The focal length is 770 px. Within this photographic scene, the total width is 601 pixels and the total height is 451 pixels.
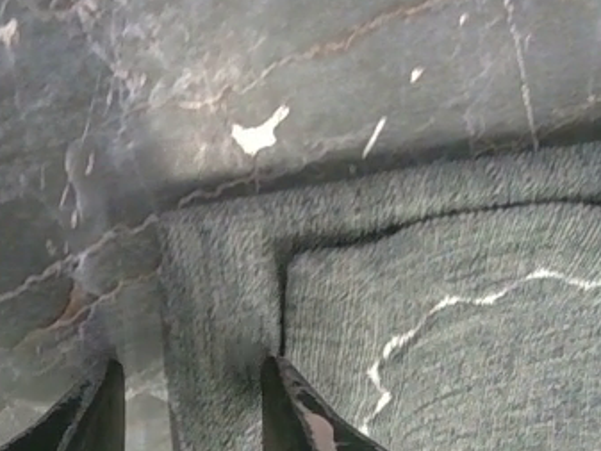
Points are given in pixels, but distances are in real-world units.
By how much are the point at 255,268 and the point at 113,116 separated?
0.122ft

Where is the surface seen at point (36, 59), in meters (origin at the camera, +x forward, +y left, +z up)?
(0.123, 0.043, 0.027)

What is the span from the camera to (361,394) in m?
0.158

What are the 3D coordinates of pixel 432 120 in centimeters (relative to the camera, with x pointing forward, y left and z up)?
(15.2, -2.4, 2.0)

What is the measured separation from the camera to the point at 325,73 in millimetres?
141

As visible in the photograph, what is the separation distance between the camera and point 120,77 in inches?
5.05

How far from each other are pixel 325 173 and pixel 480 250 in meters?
0.033

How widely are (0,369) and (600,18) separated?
13.1 centimetres

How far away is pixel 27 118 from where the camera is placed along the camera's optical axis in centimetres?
12.5

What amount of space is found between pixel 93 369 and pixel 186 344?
0.019 m

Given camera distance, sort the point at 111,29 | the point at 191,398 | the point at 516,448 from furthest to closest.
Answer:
the point at 516,448 → the point at 191,398 → the point at 111,29

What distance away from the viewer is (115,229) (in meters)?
0.136

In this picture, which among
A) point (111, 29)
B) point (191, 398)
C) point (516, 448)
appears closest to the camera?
point (111, 29)

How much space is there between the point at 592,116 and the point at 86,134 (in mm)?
100

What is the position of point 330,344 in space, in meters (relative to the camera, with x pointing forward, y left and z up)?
(0.151, -0.005, -0.023)

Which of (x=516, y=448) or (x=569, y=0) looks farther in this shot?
(x=516, y=448)

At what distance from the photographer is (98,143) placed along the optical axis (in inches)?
5.14

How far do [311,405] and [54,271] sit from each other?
0.053m

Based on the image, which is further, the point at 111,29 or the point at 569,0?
the point at 569,0

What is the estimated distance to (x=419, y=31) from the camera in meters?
0.144

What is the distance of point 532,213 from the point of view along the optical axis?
153 millimetres

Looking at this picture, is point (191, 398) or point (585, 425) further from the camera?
point (585, 425)

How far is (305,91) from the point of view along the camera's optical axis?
141 mm
